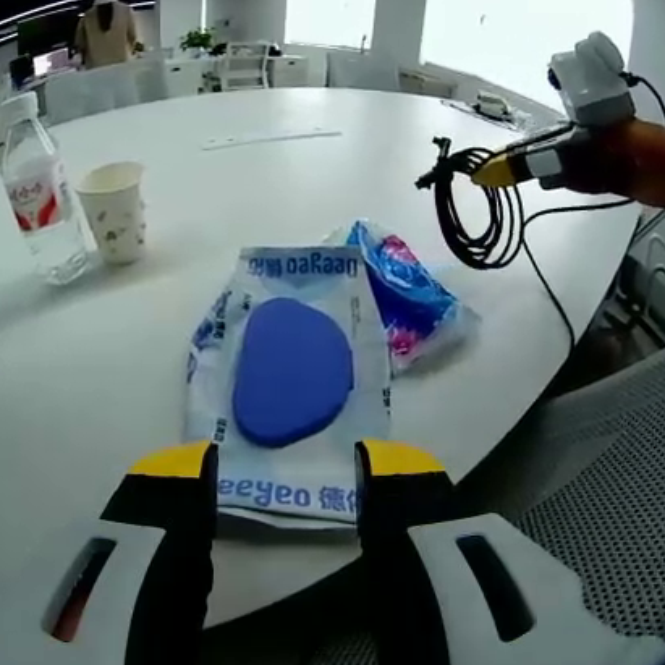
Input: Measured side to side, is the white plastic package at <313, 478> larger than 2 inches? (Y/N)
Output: Y.
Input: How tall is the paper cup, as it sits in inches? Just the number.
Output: 3.1
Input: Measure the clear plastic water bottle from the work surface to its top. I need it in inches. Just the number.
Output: 5.6
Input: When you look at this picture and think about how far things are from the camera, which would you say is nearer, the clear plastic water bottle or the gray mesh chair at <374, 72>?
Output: clear plastic water bottle
